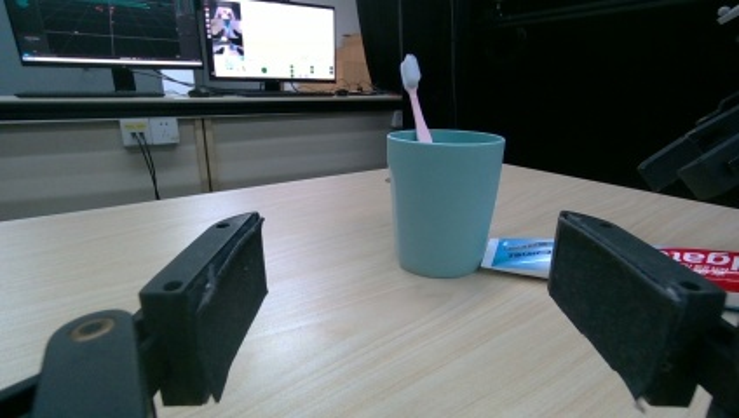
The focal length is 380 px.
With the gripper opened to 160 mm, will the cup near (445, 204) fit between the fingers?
Yes.

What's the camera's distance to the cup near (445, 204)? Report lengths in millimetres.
About 258 mm.

